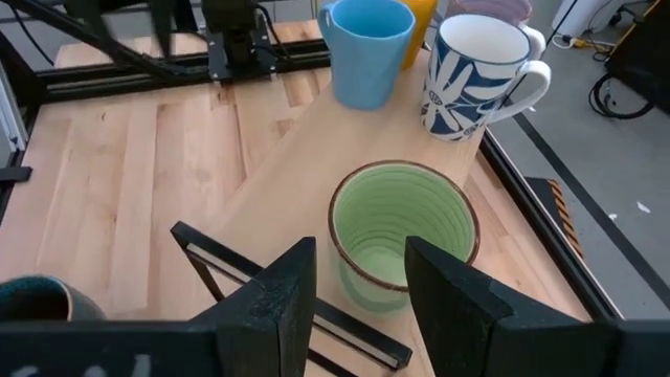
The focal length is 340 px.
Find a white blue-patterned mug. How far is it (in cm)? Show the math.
Position in the image: (485, 50)
Endpoints: (430, 69), (542, 95)
Size in the image = √((542 − 430)² + (95 − 69)²) = 115 px
Real size ≈ 10.8 cm
Depth = focal length × real size ÷ size in the image = 340 × 10.8 ÷ 115 = 31.9 cm
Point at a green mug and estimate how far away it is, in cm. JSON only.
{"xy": [396, 200], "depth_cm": 24.0}
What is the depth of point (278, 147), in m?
0.367
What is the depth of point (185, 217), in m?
0.484
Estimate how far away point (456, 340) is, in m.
0.073
